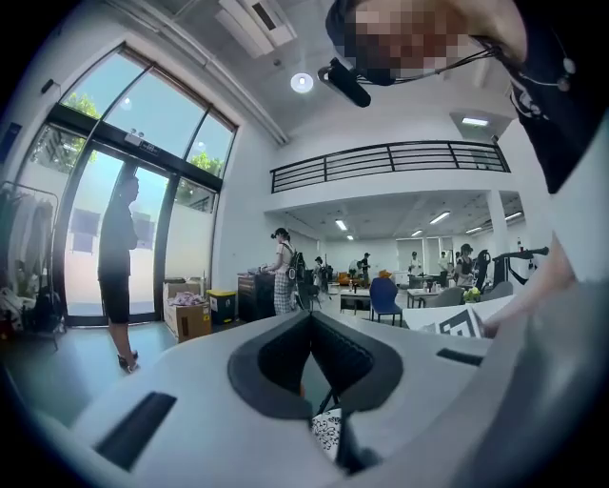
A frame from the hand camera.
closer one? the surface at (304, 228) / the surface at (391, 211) the surface at (391, 211)
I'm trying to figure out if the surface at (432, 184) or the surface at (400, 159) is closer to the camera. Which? the surface at (432, 184)
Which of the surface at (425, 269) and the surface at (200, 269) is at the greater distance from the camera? the surface at (425, 269)
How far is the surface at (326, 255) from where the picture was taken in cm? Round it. 628 cm
